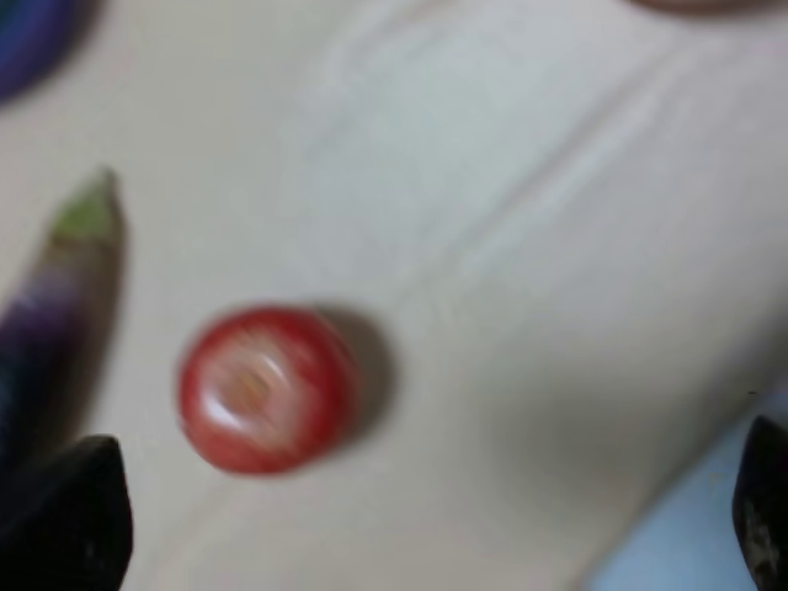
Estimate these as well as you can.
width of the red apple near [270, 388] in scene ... 7.1 cm
